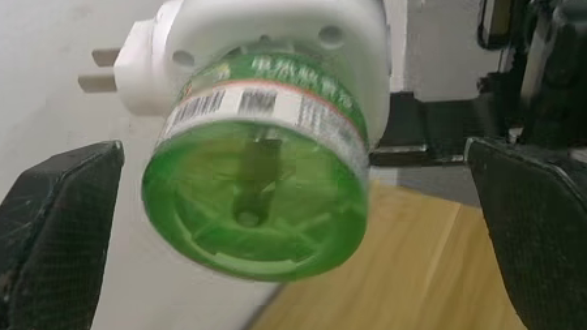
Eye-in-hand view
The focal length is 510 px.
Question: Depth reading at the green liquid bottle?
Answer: Looking through the camera, the green liquid bottle is about 9 cm away.

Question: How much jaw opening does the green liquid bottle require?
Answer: The estimated width of the green liquid bottle is 4 cm.

